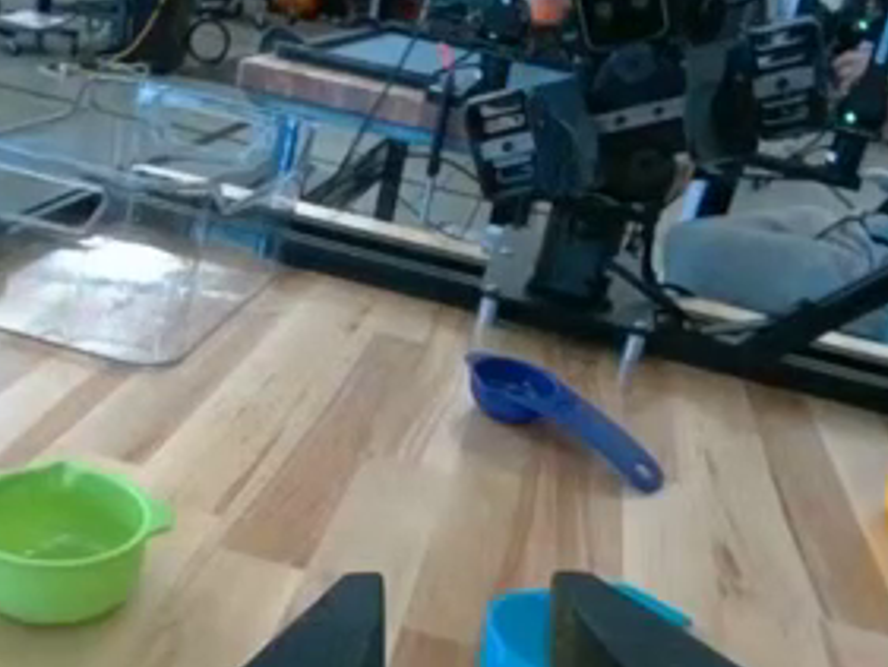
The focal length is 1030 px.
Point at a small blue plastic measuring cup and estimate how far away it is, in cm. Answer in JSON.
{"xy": [523, 393], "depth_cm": 57.2}
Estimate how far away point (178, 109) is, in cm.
70.4
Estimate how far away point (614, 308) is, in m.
0.74
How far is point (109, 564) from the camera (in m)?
0.34
